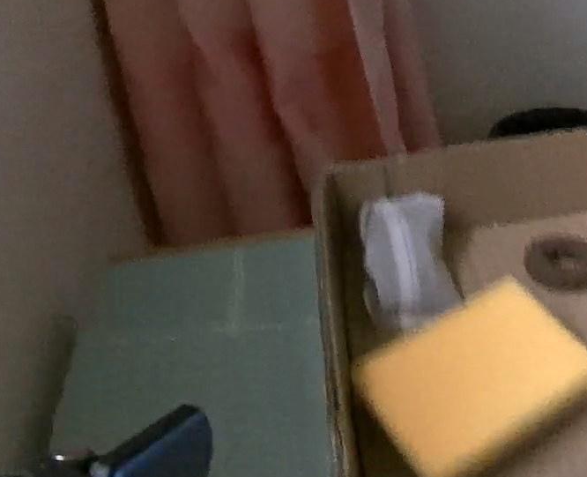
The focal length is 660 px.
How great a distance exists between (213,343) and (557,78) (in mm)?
958

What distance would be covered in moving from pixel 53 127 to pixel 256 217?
0.943 ft

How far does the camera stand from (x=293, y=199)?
739 mm

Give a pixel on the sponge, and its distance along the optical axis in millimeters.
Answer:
[474,382], 281 millimeters

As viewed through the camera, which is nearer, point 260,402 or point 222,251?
point 260,402

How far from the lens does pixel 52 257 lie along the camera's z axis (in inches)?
18.29

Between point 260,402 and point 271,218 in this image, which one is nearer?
point 260,402

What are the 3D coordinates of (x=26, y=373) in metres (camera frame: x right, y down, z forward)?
(-0.173, 0.082, 0.387)

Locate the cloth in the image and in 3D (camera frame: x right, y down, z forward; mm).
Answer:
(399, 257), at (59, 10, 365)

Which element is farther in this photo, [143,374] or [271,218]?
[271,218]

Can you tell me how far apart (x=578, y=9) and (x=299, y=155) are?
661mm

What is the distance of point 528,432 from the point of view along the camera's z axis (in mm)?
268

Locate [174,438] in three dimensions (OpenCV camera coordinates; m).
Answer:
(-0.023, 0.037, 0.117)

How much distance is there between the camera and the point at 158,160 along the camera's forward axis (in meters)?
0.698

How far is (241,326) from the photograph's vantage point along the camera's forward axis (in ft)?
1.323

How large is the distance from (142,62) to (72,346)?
0.312 m

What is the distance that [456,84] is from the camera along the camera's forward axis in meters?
1.114

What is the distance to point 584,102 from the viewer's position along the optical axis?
114.3 centimetres

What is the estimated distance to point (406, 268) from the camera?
1.187ft
